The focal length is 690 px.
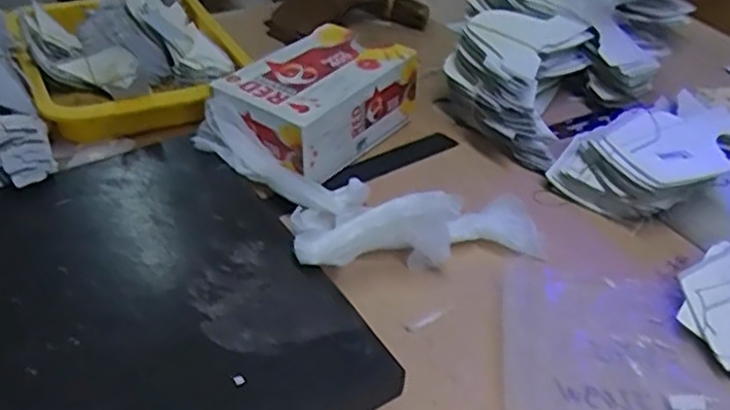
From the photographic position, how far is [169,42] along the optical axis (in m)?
0.678

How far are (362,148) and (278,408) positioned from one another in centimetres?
27.4

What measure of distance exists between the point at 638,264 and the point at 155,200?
369 millimetres

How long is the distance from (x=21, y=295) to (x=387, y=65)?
33.6 centimetres

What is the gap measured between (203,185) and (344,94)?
13.5cm

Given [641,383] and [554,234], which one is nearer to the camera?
[641,383]

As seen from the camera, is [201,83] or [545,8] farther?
[545,8]

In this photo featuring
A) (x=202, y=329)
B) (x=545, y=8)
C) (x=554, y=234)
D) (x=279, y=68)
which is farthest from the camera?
(x=545, y=8)

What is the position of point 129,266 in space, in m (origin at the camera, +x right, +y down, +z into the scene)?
(-0.156, 0.041, 0.458)

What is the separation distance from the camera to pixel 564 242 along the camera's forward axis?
1.739ft

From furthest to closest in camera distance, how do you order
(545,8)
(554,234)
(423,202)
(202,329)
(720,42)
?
(720,42) > (545,8) > (554,234) > (423,202) > (202,329)

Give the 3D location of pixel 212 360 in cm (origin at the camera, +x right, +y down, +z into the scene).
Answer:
(-9.0, 9.2, 40.9)

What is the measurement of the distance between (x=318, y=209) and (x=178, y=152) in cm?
13.7

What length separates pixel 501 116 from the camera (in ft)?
1.940

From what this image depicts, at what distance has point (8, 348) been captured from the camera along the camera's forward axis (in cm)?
40.6

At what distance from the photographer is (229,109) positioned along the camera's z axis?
22.05 inches

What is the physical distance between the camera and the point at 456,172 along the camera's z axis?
1.954ft

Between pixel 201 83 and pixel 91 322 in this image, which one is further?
pixel 201 83

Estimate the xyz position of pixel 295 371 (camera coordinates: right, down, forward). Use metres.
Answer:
(-0.041, 0.099, 0.409)

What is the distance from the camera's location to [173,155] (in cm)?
56.6

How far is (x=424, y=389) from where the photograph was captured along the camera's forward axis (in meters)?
0.433

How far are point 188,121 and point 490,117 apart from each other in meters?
0.264

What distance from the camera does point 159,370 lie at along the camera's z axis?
408 mm
